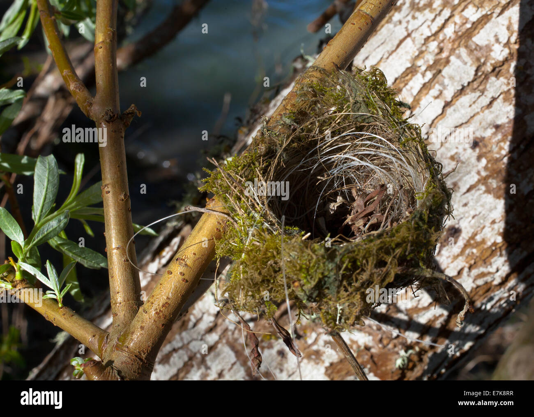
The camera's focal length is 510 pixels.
| depth at the brown dried leaf seen at column 254, row 347 | 196 millimetres |
| depth at the green leaf seen at column 44, row 186 | 232 millimetres |
| depth at the twig seen at column 60, row 316 | 205 millimetres |
